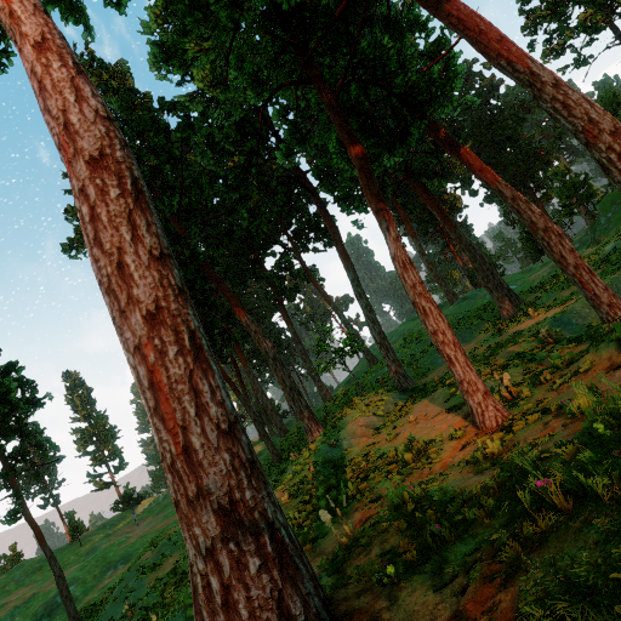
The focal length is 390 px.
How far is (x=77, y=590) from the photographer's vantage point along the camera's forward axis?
3142 centimetres

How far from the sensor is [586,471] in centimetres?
382

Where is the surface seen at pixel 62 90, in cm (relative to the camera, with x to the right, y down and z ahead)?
(-371, -327, 570)

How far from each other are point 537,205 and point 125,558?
231ft

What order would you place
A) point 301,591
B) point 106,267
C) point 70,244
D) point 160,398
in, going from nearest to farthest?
point 301,591 < point 160,398 < point 106,267 < point 70,244

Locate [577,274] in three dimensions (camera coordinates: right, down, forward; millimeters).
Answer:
(7958, -1024, 12354)

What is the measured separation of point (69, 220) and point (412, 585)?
3517 cm

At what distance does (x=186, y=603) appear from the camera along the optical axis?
9.81m

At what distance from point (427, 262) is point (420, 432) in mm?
38249

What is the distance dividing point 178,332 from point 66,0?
16485 mm

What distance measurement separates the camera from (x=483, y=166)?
13.7 metres

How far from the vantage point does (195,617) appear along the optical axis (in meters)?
3.89

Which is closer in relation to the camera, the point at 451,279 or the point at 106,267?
the point at 106,267

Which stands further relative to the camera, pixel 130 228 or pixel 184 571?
pixel 184 571

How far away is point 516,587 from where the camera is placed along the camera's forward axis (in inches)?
122

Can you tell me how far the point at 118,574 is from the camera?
31.6 meters

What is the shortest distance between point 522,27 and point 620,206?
1960 cm

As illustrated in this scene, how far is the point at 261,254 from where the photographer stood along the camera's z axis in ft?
143

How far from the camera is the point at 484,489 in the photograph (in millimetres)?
5083

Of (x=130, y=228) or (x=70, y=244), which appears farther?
(x=70, y=244)

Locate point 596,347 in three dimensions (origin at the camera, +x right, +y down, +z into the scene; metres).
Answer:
(7.18, 0.98, 10.36)

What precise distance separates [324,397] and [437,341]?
29956 millimetres

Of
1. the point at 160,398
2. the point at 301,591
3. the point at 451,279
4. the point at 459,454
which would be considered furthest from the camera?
the point at 451,279
